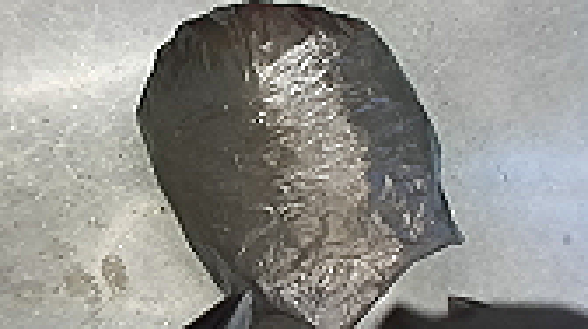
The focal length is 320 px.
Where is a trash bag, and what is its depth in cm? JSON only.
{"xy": [281, 159], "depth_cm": 26.8}
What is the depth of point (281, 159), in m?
0.27
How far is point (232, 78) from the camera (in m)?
0.27
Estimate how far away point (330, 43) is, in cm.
27.6
